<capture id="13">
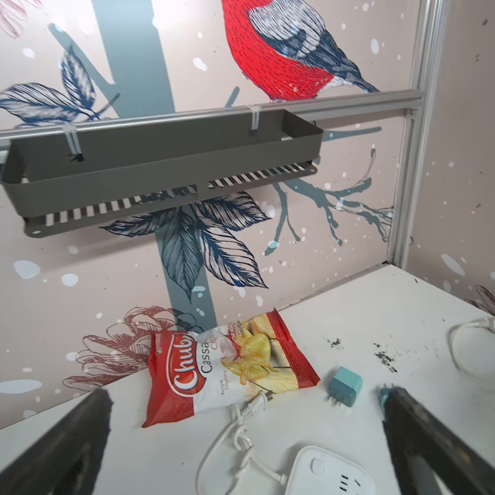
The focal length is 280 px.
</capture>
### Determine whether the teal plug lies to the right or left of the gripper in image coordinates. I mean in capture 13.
right

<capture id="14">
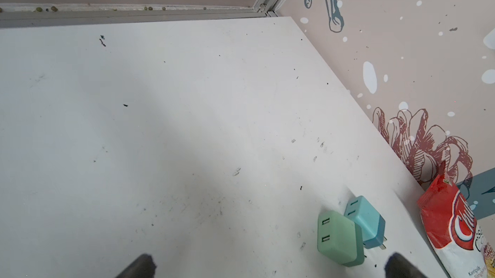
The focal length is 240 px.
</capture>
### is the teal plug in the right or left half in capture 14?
right

